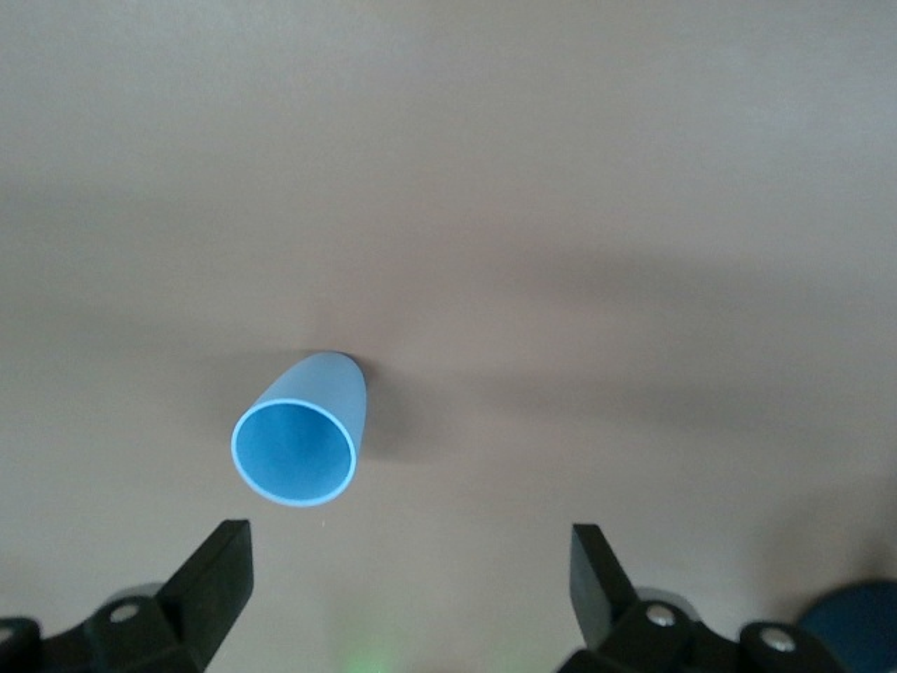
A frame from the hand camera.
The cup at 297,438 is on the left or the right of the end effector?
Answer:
left
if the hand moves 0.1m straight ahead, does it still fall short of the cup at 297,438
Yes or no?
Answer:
yes
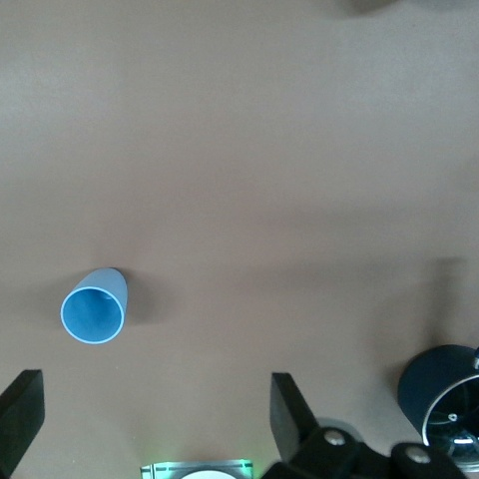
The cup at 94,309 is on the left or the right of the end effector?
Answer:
left
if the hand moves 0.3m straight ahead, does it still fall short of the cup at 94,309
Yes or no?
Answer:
yes
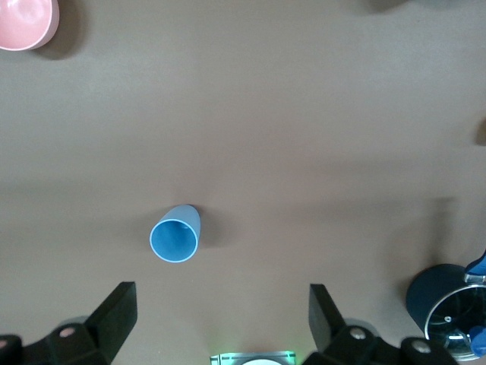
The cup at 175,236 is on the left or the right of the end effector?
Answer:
left
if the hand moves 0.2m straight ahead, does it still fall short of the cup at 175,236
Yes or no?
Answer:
yes
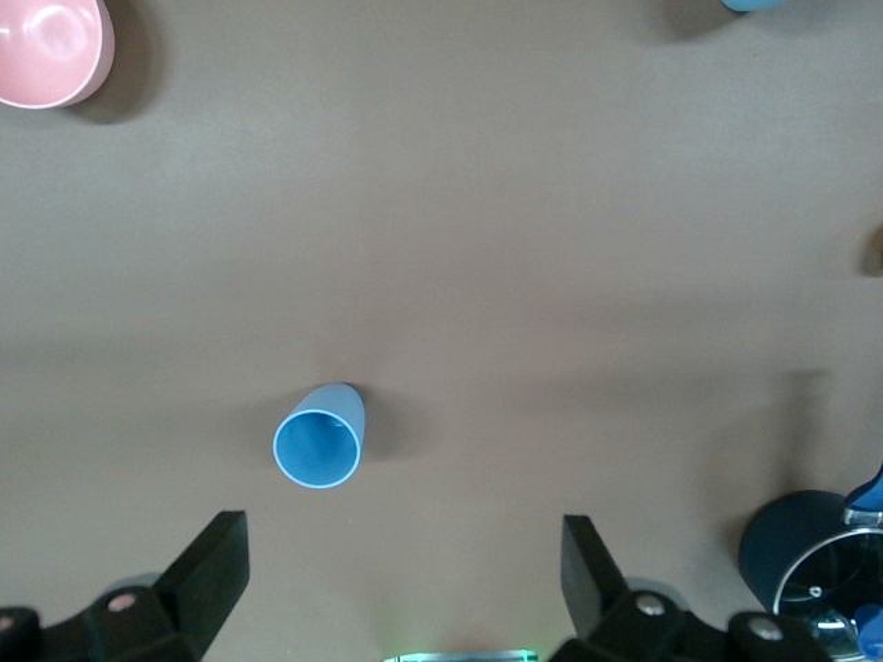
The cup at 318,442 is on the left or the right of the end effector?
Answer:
left
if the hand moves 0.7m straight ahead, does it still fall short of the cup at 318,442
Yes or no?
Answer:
no
